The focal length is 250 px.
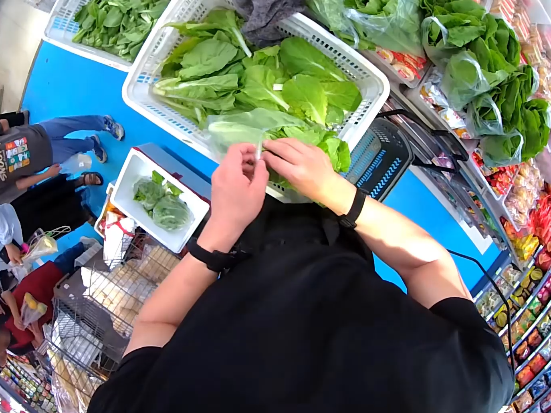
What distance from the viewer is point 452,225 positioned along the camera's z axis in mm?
1789

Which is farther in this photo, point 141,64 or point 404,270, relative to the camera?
point 141,64

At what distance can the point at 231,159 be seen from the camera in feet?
1.214

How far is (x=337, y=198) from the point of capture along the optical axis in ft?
1.434

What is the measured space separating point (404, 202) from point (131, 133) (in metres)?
2.118

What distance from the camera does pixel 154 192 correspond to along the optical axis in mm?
1403

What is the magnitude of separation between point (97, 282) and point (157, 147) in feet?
2.944

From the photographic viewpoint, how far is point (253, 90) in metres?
0.625

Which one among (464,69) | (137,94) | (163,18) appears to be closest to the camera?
(464,69)

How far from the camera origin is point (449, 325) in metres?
0.209

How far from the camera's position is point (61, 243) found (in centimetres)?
173.2

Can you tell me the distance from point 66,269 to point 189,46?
2210 mm

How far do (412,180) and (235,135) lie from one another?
156.5 cm

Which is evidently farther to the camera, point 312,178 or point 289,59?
point 289,59

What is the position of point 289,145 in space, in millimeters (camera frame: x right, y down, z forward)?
(26, -106, 421)

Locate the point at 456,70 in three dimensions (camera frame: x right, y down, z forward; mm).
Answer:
(421, -296, 384)

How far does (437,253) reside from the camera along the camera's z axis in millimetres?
355

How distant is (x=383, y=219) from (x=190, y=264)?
34.3cm

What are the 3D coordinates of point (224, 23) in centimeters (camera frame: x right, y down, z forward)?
(-15.0, -54.5, 57.6)

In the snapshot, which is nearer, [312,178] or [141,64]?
[312,178]

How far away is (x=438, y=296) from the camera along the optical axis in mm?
292

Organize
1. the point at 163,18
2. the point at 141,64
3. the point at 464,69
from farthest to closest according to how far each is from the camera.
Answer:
the point at 141,64, the point at 163,18, the point at 464,69

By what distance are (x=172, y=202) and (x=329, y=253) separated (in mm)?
1243
